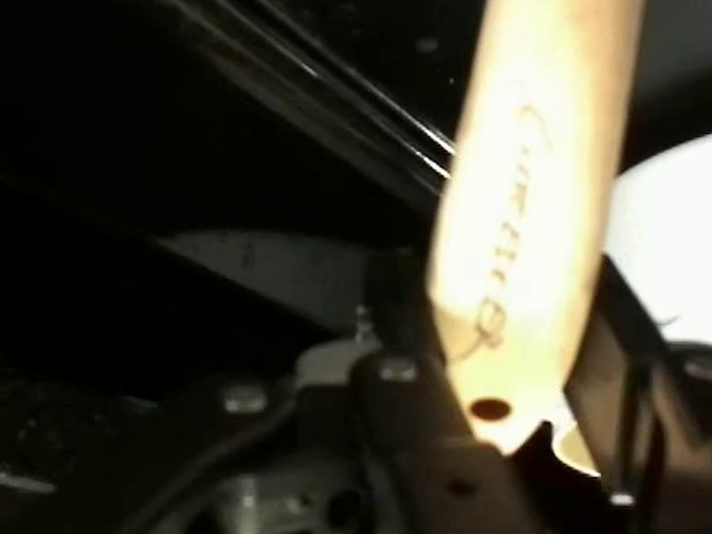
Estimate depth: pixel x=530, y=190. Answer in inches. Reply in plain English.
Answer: From the viewpoint of this photo, pixel x=530, y=190 is 5.8 in away.
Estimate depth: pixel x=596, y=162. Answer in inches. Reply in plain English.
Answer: From the viewpoint of this photo, pixel x=596, y=162 is 5.8 in away.
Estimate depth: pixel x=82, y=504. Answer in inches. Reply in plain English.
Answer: From the viewpoint of this photo, pixel x=82, y=504 is 4.0 in away.
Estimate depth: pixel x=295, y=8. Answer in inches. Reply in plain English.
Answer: From the viewpoint of this photo, pixel x=295, y=8 is 15.0 in away.
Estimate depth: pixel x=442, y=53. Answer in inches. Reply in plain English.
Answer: From the viewpoint of this photo, pixel x=442, y=53 is 16.2 in away.
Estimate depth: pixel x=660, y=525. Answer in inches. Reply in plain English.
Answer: From the viewpoint of this photo, pixel x=660, y=525 is 5.0 in away.
